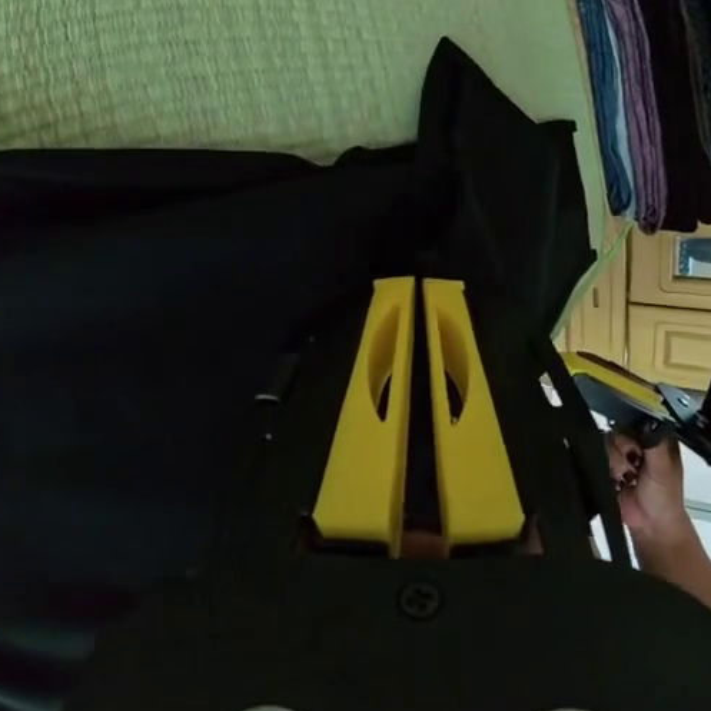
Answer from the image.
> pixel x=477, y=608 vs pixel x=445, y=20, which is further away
Pixel x=445, y=20.
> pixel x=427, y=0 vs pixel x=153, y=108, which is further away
Pixel x=427, y=0.
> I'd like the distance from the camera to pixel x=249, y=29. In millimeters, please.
94 millimeters.
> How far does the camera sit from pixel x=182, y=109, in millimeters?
91 millimeters.
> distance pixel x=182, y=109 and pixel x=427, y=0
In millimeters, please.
129 millimeters.
